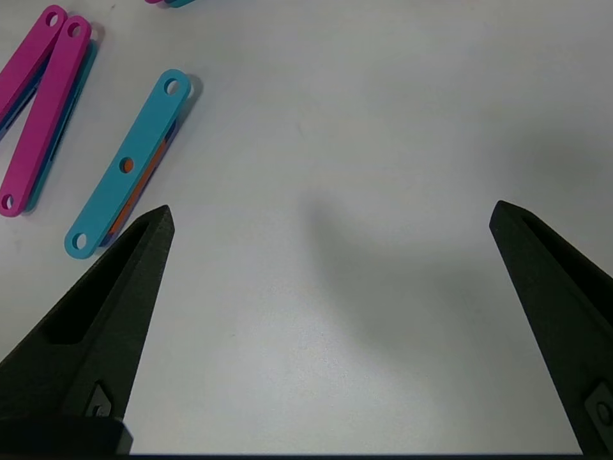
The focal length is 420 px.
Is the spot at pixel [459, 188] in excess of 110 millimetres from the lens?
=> Yes.
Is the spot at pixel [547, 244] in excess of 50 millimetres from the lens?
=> Yes.
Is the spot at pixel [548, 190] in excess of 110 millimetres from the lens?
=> Yes.
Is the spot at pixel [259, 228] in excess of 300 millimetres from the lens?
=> No.
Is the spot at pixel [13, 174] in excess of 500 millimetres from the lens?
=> No.
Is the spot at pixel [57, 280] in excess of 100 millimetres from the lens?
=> Yes.
